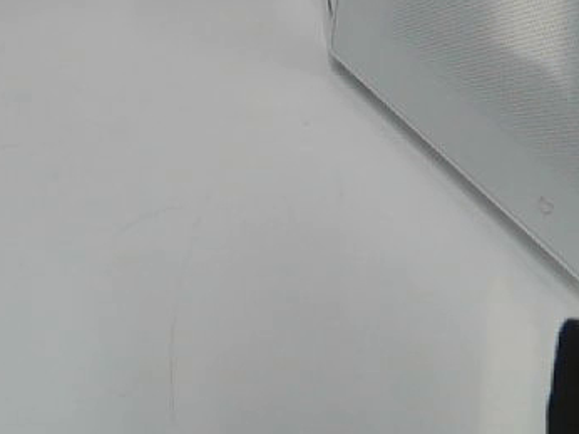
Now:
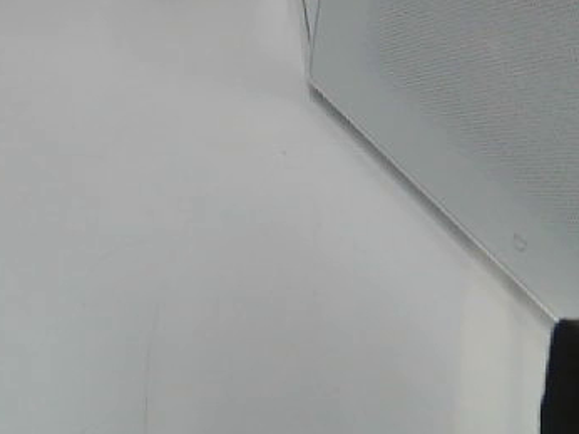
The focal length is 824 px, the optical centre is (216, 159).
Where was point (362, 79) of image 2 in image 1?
[385, 50]
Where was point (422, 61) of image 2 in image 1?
[446, 27]
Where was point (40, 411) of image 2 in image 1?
[66, 375]
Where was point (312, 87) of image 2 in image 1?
[334, 60]
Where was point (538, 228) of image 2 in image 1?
[565, 194]
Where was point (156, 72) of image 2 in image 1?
[178, 48]
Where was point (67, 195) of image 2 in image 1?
[91, 167]
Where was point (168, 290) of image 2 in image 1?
[191, 259]
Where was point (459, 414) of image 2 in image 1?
[485, 380]
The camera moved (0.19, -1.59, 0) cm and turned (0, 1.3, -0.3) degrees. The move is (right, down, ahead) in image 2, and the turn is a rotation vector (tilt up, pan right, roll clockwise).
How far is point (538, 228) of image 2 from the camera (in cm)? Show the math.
Same point in image 1: (565, 194)
Lens distortion: small
Corrected for the turn = (565, 194) rotated by (0, -1.3, 0.3) degrees = (543, 195)
Disparity in y = 195 - 228 = -33 px
Pixels from centre = 195 - 159 = 36 px
Depth = (focal length × move down - pixels from centre × move ahead) / disparity = (824 × (-1.59) - 36 × 0) / (-33) = (-1310.16 - 0) / (-33) = -1310.16 / (-33) = 39.7 cm
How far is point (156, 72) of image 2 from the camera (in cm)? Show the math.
Same point in image 1: (178, 48)
Lens distortion: small
Corrected for the turn = (178, 48) rotated by (0, -1.3, 0.3) degrees = (160, 48)
Disparity in y = 48 - 72 = -24 px
Pixels from centre = 48 - 159 = -111 px
Depth = (focal length × move down - pixels from centre × move ahead) / disparity = (824 × (-1.59) - (-111) × 0) / (-24) = (-1310.16 - 0) / (-24) = -1310.16 / (-24) = 54.6 cm
